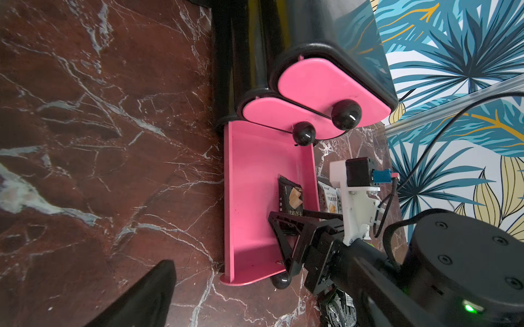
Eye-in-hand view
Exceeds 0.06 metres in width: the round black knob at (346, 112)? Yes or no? no
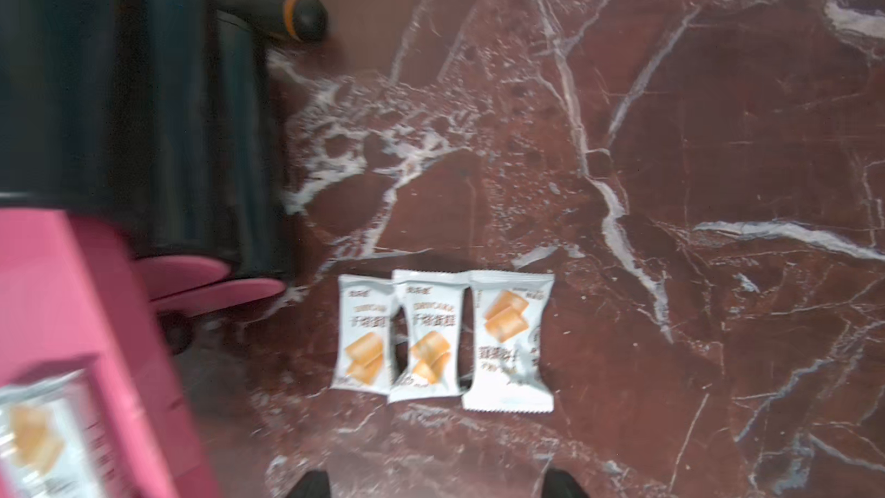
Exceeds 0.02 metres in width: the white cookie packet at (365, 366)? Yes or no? yes
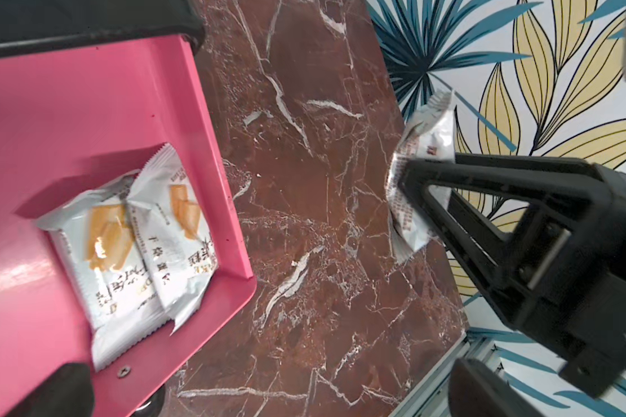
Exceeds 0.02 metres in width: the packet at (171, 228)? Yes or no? yes
